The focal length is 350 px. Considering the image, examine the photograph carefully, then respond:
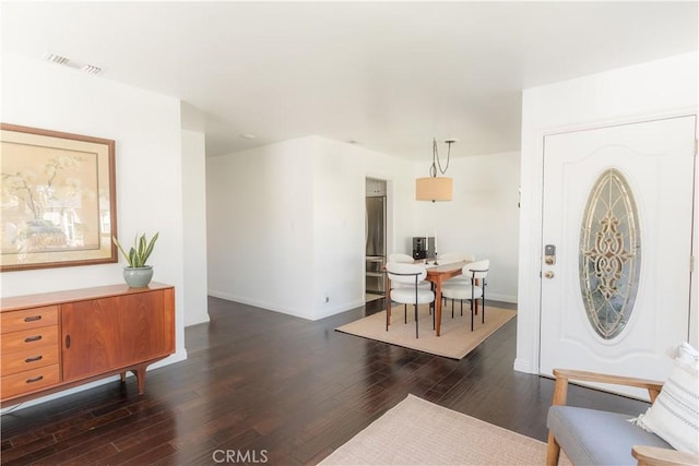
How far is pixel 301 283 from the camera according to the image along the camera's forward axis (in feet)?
16.2

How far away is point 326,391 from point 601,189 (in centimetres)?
272

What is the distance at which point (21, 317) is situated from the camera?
212cm

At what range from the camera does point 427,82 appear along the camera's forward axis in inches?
116

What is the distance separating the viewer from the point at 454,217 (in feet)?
21.2

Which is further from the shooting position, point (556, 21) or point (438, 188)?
point (438, 188)

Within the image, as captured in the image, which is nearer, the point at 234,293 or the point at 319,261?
the point at 319,261

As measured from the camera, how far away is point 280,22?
205cm

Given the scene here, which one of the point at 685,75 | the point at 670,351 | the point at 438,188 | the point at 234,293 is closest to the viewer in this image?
the point at 670,351

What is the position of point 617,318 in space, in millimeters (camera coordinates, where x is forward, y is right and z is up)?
(2746, 2098, -666)

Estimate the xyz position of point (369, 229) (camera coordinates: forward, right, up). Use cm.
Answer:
(653, 38, 6)

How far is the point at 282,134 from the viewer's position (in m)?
4.68

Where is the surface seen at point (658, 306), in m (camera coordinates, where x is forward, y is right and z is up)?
(2.60, 2.28, -0.54)

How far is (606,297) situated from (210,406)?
124 inches

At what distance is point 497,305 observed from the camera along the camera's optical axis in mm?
5629

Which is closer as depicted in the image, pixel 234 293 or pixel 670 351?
pixel 670 351

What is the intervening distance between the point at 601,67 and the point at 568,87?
0.27 metres

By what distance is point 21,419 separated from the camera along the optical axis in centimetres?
236

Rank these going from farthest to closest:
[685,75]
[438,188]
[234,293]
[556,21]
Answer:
[234,293], [438,188], [685,75], [556,21]

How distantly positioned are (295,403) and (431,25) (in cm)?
268

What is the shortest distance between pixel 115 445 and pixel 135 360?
2.11ft

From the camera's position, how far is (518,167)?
5770mm

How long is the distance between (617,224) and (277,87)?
299cm
